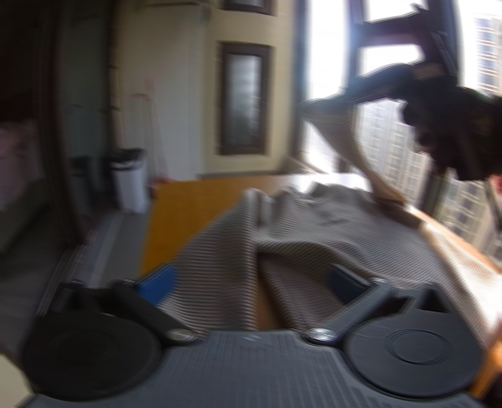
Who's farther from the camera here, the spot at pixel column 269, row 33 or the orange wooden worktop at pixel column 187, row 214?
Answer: spot at pixel column 269, row 33
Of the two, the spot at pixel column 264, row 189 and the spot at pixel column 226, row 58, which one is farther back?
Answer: spot at pixel column 226, row 58
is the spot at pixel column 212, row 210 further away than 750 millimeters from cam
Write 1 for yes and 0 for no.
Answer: 0
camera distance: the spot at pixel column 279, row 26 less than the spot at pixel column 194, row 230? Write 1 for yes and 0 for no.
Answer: 0
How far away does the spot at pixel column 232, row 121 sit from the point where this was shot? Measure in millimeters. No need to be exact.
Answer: 1969
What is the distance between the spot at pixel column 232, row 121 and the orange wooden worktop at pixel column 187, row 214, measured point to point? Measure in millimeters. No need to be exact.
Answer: 1742
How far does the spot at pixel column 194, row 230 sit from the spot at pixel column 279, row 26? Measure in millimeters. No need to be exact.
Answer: 2094
